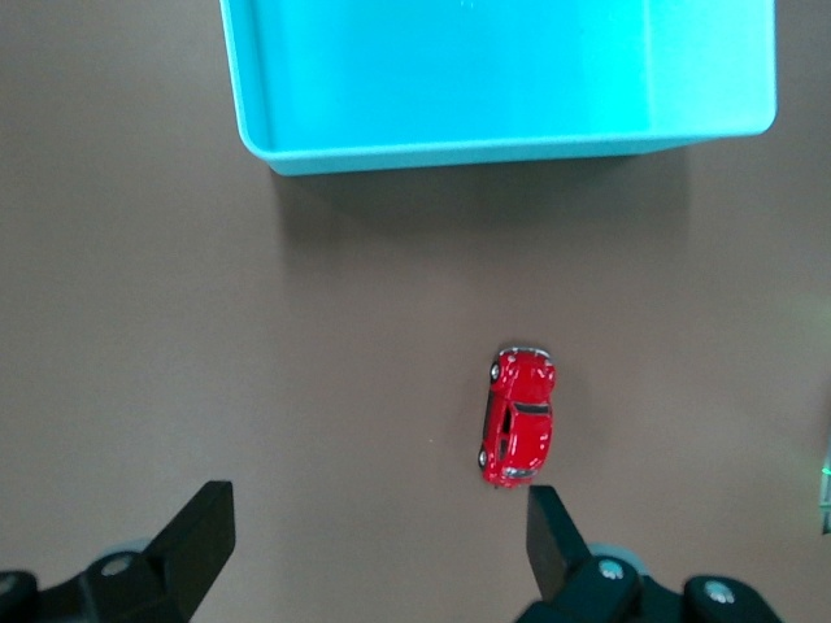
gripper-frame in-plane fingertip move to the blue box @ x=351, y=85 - Left: 1.2 in, then up: 7.3 in.
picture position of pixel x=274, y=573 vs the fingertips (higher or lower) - Lower.
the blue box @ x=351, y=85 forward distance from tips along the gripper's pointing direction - 6.9 in.
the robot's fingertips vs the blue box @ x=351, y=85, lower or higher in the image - Lower.
